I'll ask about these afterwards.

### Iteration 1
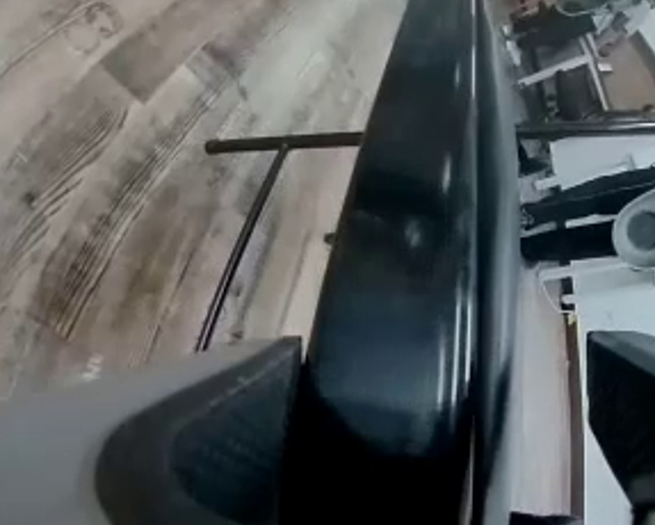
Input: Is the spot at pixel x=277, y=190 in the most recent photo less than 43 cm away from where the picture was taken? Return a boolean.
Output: False

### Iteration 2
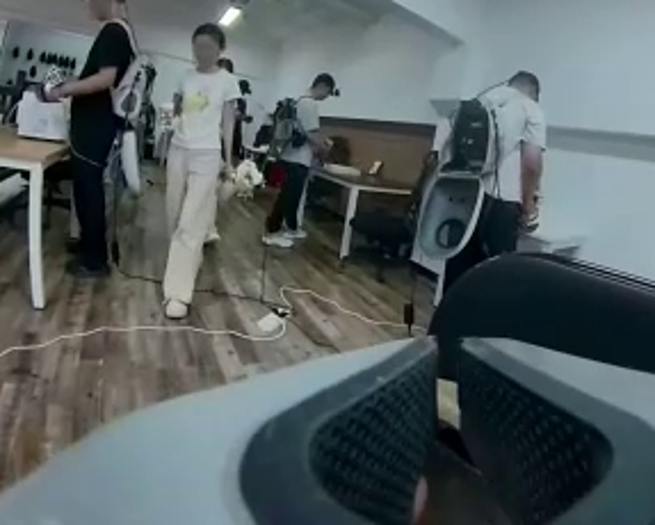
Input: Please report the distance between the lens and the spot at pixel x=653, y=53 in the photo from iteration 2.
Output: 124.4 cm
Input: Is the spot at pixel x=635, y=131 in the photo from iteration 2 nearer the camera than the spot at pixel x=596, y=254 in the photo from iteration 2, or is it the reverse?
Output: The spot at pixel x=635, y=131 in the photo from iteration 2
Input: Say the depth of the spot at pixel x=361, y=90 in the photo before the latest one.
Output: 96.5 cm
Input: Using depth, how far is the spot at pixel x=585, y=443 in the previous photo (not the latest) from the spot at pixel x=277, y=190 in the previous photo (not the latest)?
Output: 244.9 cm
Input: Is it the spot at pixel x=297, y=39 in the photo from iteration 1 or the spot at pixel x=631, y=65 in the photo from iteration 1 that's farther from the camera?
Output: The spot at pixel x=631, y=65 in the photo from iteration 1
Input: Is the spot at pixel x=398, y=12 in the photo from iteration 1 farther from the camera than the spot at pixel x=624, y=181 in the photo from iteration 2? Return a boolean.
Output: False
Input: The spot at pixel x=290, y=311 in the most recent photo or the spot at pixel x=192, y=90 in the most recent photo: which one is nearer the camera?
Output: The spot at pixel x=192, y=90 in the most recent photo
